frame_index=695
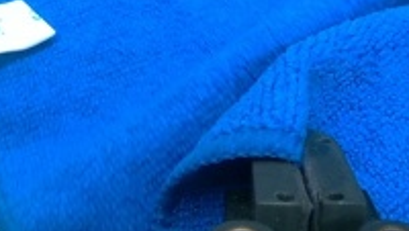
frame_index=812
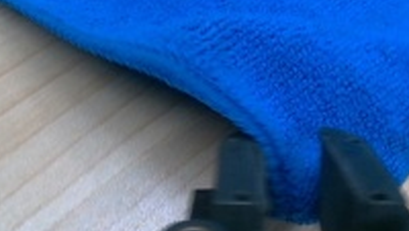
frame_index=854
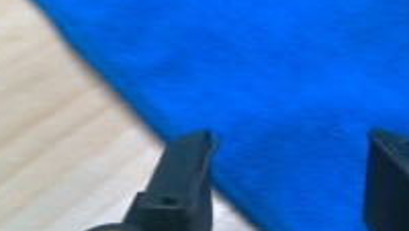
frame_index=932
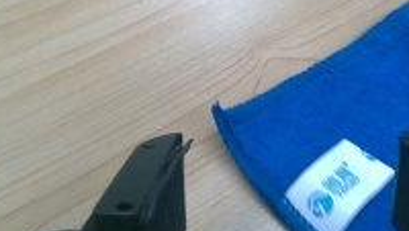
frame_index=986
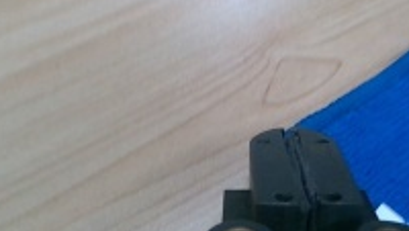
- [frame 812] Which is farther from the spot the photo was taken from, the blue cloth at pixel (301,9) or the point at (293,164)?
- The blue cloth at pixel (301,9).
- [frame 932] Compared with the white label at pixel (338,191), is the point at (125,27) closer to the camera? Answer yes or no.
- No.
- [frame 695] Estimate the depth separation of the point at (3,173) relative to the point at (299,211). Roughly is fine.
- Approx. 2 in.
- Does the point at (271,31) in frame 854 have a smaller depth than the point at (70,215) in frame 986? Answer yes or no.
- No.
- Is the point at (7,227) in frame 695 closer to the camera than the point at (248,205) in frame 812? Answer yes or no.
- No.
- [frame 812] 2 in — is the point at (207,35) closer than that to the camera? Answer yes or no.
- No.
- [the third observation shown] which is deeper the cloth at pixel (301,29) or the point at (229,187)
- The cloth at pixel (301,29).
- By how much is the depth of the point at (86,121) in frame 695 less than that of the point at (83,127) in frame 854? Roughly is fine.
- 1 in.
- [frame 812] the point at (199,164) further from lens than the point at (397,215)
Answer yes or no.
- Yes.
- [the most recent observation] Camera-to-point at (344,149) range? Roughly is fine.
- Approx. 4 in.
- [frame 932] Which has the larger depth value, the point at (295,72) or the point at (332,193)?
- The point at (295,72).
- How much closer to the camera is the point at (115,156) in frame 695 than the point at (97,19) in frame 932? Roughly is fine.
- 3 in.
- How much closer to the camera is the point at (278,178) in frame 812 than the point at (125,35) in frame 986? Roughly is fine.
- 2 in.
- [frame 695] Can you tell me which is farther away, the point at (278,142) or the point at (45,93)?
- The point at (45,93).
